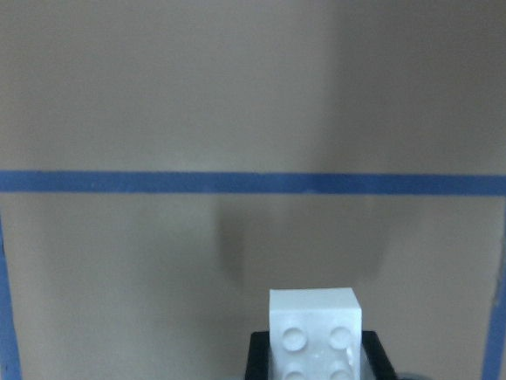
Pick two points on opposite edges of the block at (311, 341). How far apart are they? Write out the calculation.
Physical size ≈ 3.1 cm
Edges: (270, 342), (360, 340)
Apparent size = √((360 - 270)² + (342 - 340)²) = 90 px
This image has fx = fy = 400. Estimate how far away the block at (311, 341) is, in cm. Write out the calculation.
Depth = focal length × physical size / apparent size = 400 × 3.1 / 90 = 13.8 cm
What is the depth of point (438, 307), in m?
0.199
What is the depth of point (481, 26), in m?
0.172
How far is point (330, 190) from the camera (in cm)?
18.4
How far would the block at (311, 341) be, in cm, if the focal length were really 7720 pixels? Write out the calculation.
Depth = focal length × physical size / apparent size = 7720 × 3.1 / 90 = 265.9 cm
